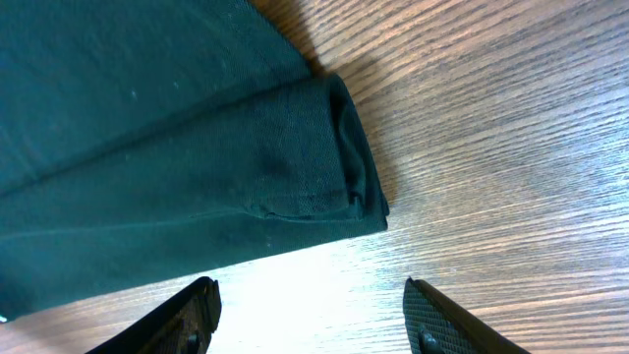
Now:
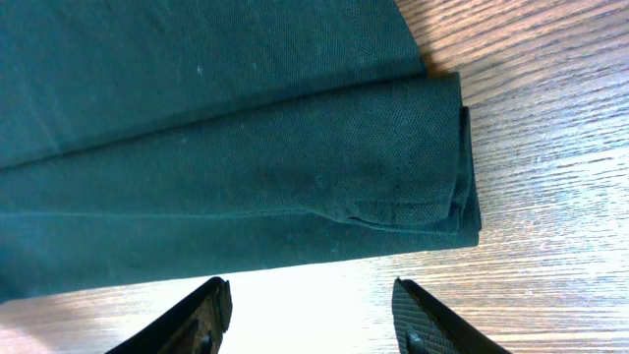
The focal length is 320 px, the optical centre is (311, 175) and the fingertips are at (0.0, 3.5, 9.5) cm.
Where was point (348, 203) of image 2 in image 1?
[263, 200]
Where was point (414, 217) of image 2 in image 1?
[315, 208]
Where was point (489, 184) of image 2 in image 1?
[395, 171]
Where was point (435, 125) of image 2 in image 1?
[313, 123]
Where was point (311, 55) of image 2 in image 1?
[218, 71]
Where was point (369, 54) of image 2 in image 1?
[263, 65]
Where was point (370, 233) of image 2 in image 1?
[295, 226]
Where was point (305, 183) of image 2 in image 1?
[225, 186]
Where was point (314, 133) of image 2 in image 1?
[225, 140]
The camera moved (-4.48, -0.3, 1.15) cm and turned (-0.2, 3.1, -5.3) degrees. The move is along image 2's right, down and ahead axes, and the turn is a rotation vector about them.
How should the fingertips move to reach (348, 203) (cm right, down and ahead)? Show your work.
Match in image 1: (263, 200)
Lens distortion: small
Corrected for the turn = (263, 200) rotated by (0.2, -3.1, 5.3) degrees = (243, 194)
Disparity in x = 243 - 348 = -105 px
Pixels from centre = 243 - 311 = -68 px
Depth = (focal length * move right - pixels from centre * move ahead) / disparity = (320 * (-4.48) - (-68) * 1.15) / (-105) = (-1433.6 - (-78.2)) / (-105) = -1355.4 / (-105) = 12.9 cm
Right of the camera = (x - centre x) * depth / focal length = (348 - 311) * 12.9 / 320 = 1.5 cm
Down from the camera = (y - centre y) * depth / focal length = (203 - 175) * 12.9 / 320 = 1.1 cm
From the fingertips = (right, down, depth) - fingertips = (1.5, 1.1, 12.9) - (0.0, 3.5, 9.5) = (1.5, -2.4, 3.4) cm
Would the fingertips close on that exact spot? no
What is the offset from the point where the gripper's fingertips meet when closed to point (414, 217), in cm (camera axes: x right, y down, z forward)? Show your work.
Match in image 1: (315, 208)
Lens distortion: small
Corrected for the turn = (315, 208) rotated by (0.2, -3.1, 5.3) degrees = (295, 206)
Disparity in x = 295 - 414 = -119 px
Pixels from centre = 295 - 311 = -16 px
Depth = (focal length * move right - pixels from centre * move ahead) / disparity = (320 * (-4.48) - (-16) * 1.15) / (-119) = (-1433.6 - (-18.4)) / (-119) = -1415.2 / (-119) = 11.9 cm
Right of the camera = (x - centre x) * depth / focal length = (414 - 311) * 11.9 / 320 = 3.8 cm
Down from the camera = (y - centre y) * depth / focal length = (217 - 175) * 11.9 / 320 = 1.6 cm
From the fingertips = (right, down, depth) - fingertips = (3.8, 1.6, 11.9) - (0.0, 3.5, 9.5) = (3.8, -1.9, 2.4) cm
Would the fingertips close on that exact spot? no
